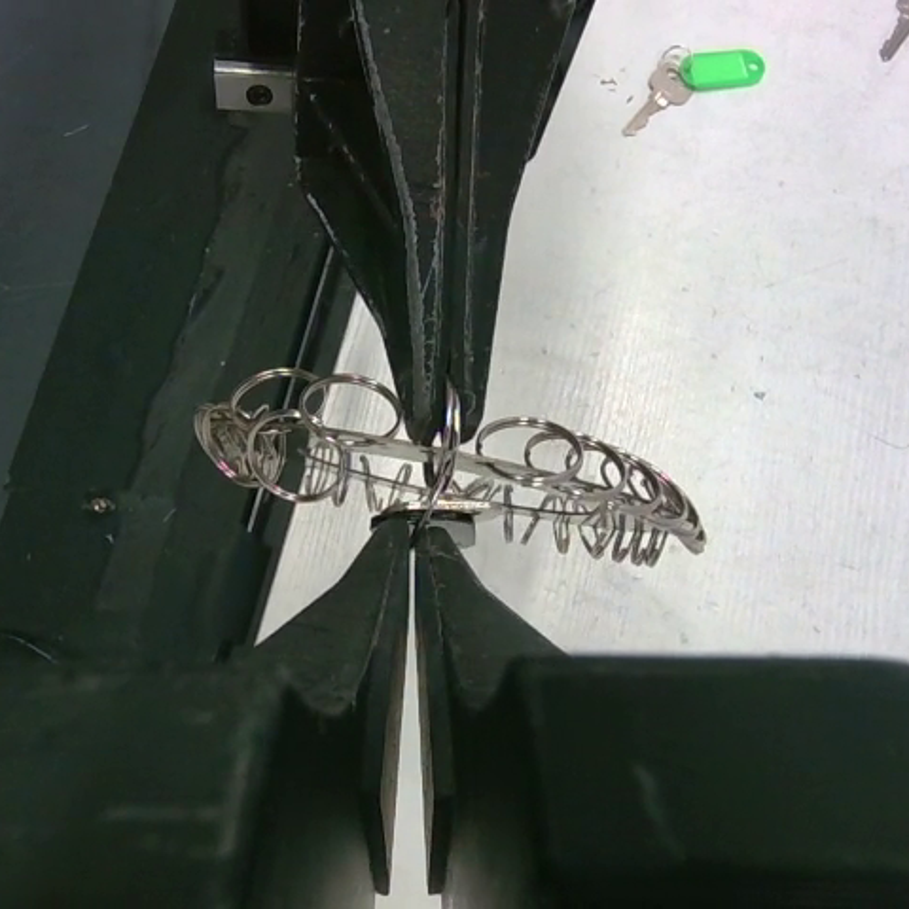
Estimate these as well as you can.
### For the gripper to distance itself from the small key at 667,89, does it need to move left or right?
left

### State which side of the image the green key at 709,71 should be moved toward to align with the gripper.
left

